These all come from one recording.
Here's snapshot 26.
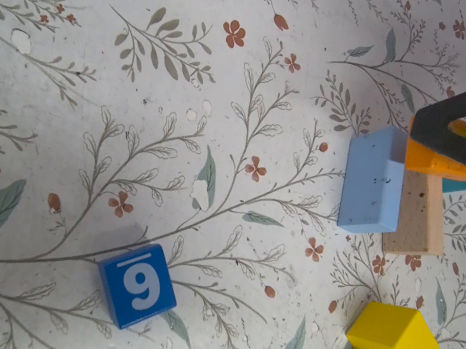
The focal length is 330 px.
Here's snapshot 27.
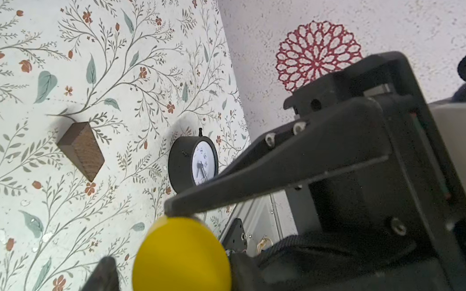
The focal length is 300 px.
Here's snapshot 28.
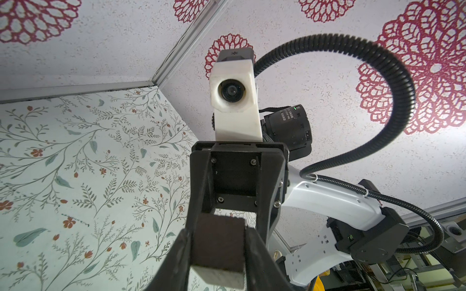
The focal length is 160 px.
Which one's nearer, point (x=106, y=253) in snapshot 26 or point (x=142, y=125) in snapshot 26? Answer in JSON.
{"result": "point (x=106, y=253) in snapshot 26"}
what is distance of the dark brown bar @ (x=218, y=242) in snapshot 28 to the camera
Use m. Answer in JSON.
{"result_m": 0.088}
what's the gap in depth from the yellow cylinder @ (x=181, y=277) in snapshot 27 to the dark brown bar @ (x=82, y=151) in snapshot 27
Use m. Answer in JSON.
{"result_m": 0.190}
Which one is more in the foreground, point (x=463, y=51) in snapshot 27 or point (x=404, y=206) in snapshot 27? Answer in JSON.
{"result": "point (x=404, y=206) in snapshot 27"}
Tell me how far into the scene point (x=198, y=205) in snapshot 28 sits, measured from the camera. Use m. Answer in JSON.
{"result_m": 0.123}
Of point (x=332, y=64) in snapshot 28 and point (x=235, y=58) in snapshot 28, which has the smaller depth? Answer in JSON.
{"result": "point (x=235, y=58) in snapshot 28"}
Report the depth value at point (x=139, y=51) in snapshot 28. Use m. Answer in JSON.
{"result_m": 0.522}
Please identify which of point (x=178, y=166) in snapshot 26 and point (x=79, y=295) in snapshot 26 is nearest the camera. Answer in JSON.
{"result": "point (x=79, y=295) in snapshot 26"}
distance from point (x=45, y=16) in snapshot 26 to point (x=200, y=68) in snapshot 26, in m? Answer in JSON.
{"result_m": 0.087}
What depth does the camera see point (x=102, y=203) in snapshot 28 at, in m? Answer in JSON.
{"result_m": 0.332}
